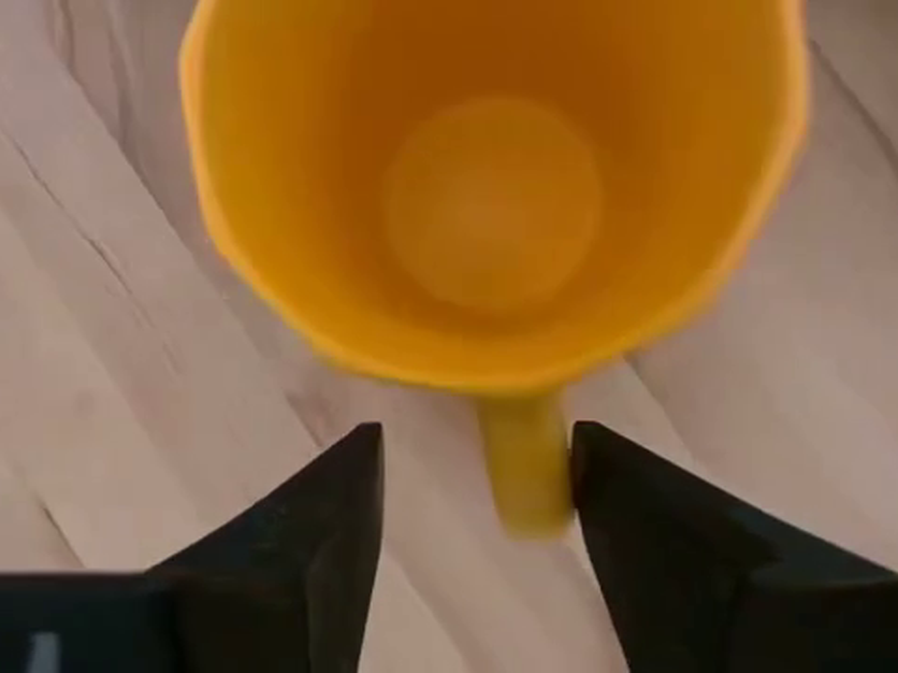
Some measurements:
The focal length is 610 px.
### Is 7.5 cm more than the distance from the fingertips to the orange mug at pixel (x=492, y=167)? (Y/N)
N

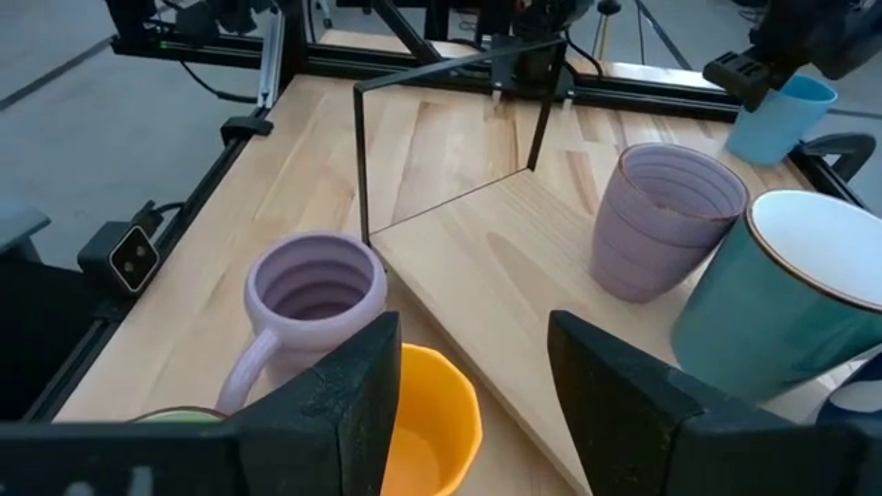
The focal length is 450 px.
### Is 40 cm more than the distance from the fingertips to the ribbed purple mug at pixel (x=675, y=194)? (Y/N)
Y

